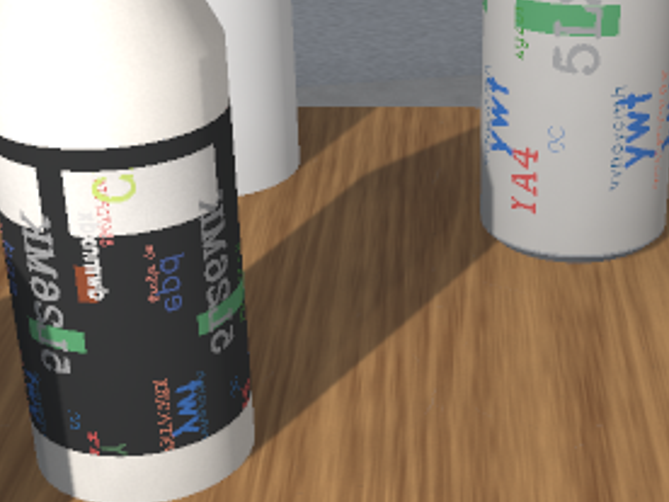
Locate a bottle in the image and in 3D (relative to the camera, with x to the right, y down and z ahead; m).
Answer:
(115,175), at (-0.049, -0.017, 0.334)

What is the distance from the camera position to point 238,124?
21.12 inches

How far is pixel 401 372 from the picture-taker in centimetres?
42.7

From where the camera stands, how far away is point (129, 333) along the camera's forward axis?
0.35 meters

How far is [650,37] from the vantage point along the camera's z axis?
45.4 cm

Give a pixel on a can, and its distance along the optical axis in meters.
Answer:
(580, 56), 0.452 meters

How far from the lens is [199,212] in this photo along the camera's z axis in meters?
0.35
